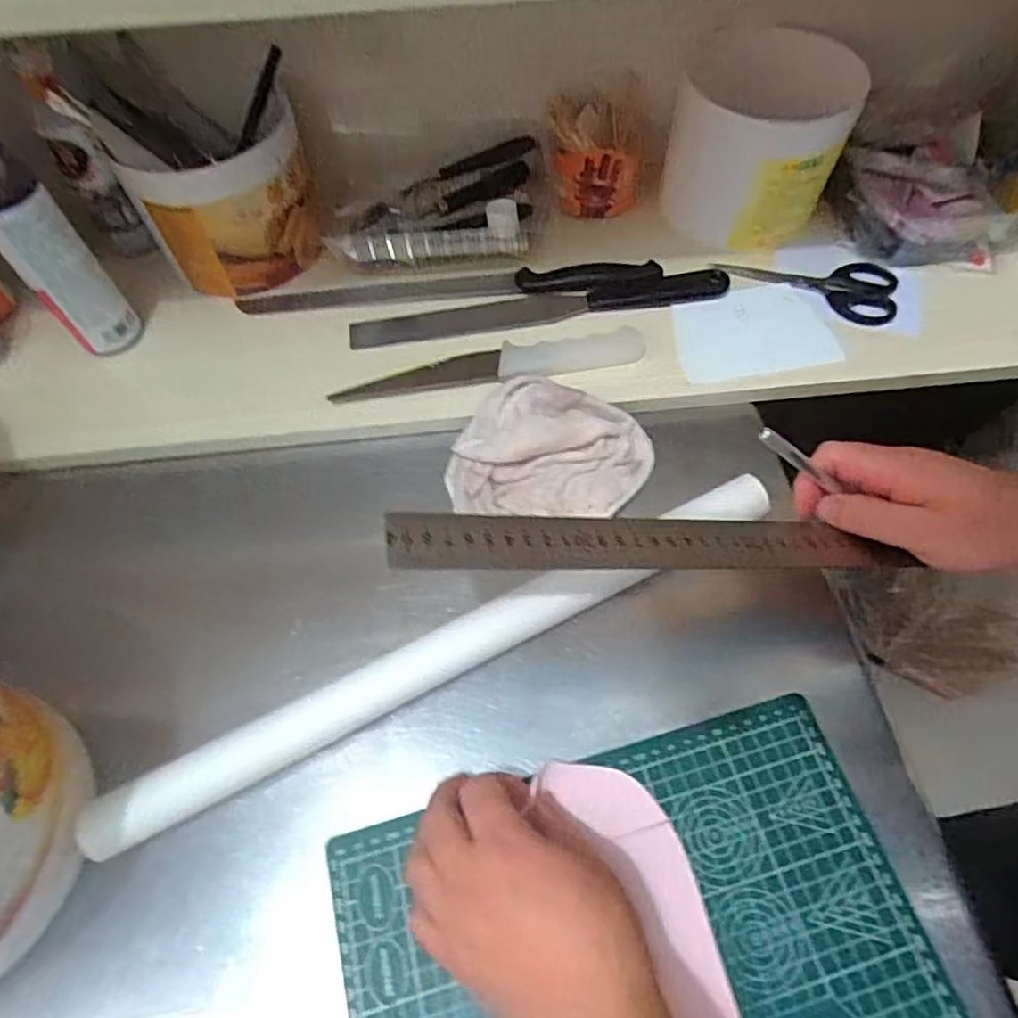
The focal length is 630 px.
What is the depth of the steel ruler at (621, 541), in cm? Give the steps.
Opposite edges: (388, 551), (905, 551)
True size across the view ~ 27.2 cm
Apparent size = 905 - 388 = 517 px
Distance from the camera = focal length * true size / apparent size = 630 * 27.2 / 517 = 33.1 cm
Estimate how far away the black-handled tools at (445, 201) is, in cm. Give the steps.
Opposite edges: (326, 238), (532, 216)
True size across the view ~ 18.7 cm
Apparent size = sqrt((532 - 326)**2 + (238 - 216)**2) = 207 px
Distance from the camera = focal length * true size / apparent size = 630 * 18.7 / 207 = 56.9 cm
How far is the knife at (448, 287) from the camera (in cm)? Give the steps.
Opposite edges: (235, 303), (662, 270)
True size across the view ~ 36.9 cm
Apparent size = sqrt((662 - 235)**2 + (303 - 270)**2) = 428 px
Distance from the camera = focal length * true size / apparent size = 630 * 36.9 / 428 = 54.3 cm
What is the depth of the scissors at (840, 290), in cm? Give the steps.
Opposite edges: (714, 268), (886, 269)
True size across the view ~ 14.9 cm
Apparent size = sqrt((886 - 714)**2 + (269 - 268)**2) = 172 px
Distance from the camera = focal length * true size / apparent size = 630 * 14.9 / 172 = 54.6 cm
